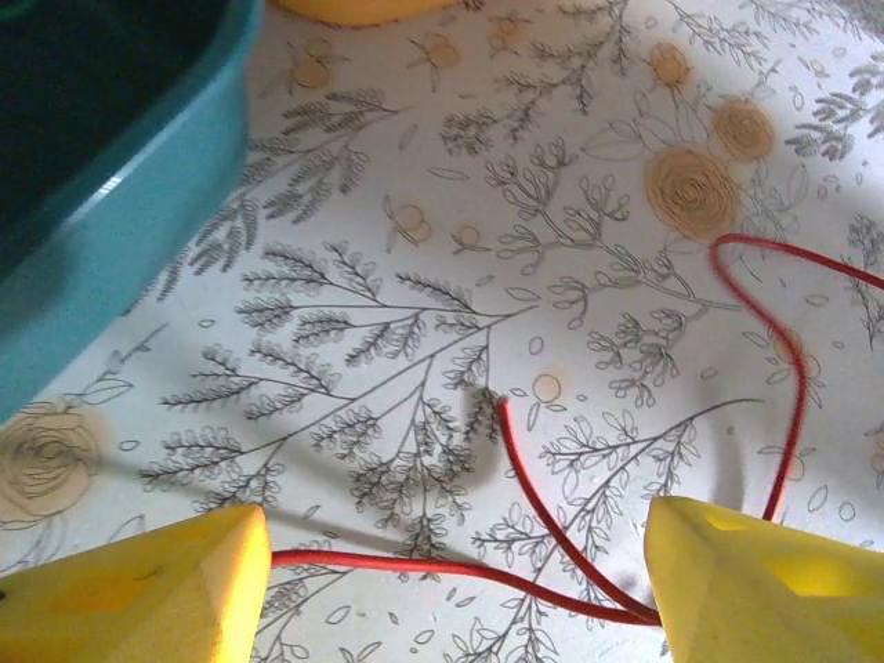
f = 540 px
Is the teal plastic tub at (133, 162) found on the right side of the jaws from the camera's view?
nope
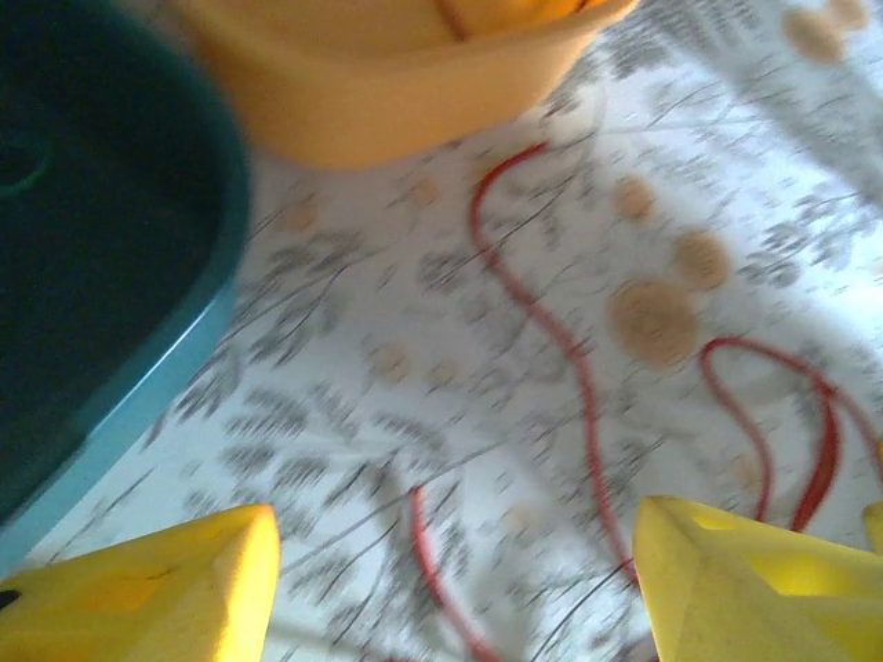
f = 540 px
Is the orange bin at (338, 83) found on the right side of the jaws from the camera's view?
nope
